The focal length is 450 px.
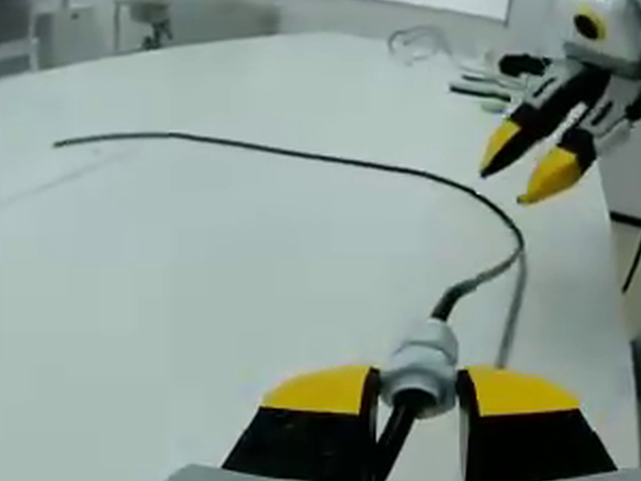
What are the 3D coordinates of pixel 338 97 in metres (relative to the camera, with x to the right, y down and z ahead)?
(0.032, -0.283, 0.869)

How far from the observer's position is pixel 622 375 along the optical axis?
0.854ft

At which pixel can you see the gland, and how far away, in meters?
[419,364], 0.123 meters

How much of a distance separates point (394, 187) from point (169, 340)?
330 mm

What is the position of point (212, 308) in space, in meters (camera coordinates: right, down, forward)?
(-0.079, 0.050, 0.320)

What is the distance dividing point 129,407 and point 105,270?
0.140 m

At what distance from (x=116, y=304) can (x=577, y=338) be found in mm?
342

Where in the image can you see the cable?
(368, 167)

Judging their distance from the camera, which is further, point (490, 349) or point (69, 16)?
point (69, 16)

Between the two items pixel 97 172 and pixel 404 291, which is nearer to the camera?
pixel 404 291

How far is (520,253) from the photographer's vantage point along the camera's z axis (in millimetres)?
402

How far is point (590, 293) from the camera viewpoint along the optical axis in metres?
0.347

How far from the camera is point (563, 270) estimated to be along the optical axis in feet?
1.243

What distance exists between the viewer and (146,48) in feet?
9.711

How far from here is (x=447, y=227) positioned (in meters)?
0.444

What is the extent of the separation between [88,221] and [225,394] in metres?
0.242

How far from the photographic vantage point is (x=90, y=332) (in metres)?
0.281

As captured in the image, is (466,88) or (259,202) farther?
(466,88)

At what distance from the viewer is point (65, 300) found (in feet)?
0.993
